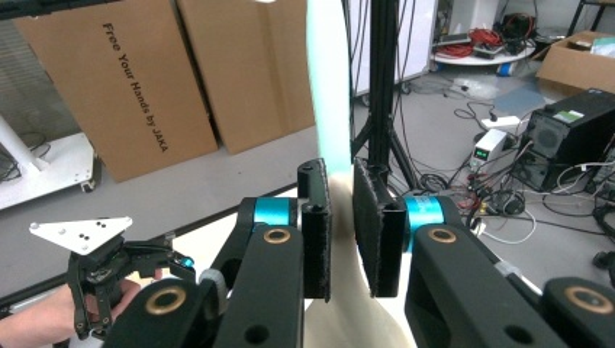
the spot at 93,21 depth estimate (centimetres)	139.3
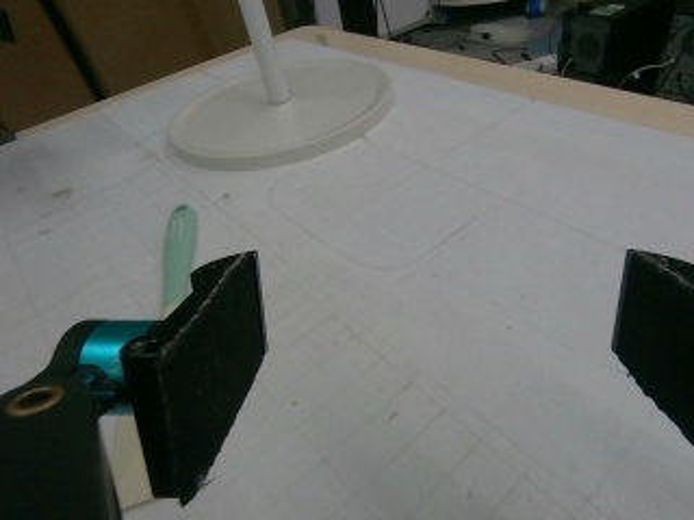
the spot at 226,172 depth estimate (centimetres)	37.8
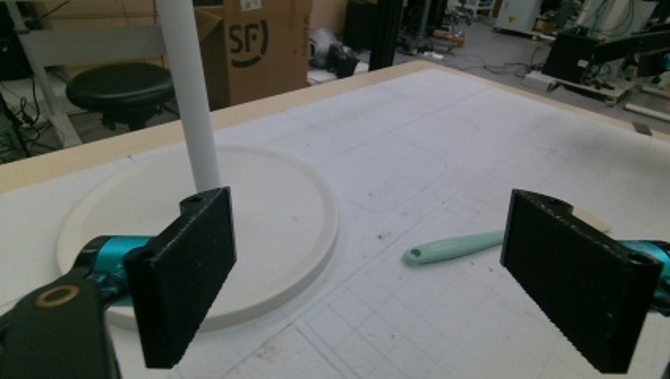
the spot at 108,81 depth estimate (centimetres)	105.1
